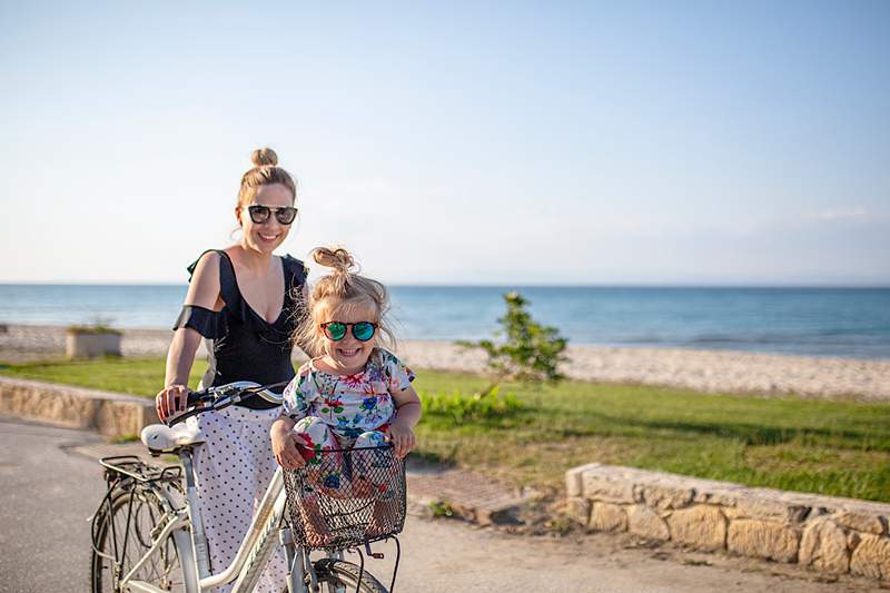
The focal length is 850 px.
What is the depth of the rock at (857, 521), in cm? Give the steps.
Edge pixels: (832, 517), (889, 526)
Actual span ≈ 31.7 cm
Apparent span = √((889 - 832)² + (526 - 517)²) = 58 px
Depth = focal length · actual span / apparent span = 850 · 31.7 / 58 = 464.6 cm
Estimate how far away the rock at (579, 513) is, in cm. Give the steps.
Edge pixels: (580, 497), (580, 524)
Actual span ≈ 18.6 cm
Apparent span = 524 - 497 = 27 px
Depth = focal length · actual span / apparent span = 850 · 18.6 / 27 = 585.6 cm
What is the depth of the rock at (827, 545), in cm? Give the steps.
Edge pixels: (827, 516), (827, 572)
Actual span ≈ 31.3 cm
Apparent span = 572 - 516 = 56 px
Depth = focal length · actual span / apparent span = 850 · 31.3 / 56 = 475.1 cm
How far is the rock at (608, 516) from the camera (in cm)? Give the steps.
Edge pixels: (588, 520), (627, 520)
Actual span ≈ 26.0 cm
Apparent span = 627 - 588 = 39 px
Depth = focal length · actual span / apparent span = 850 · 26.0 / 39 = 566.7 cm
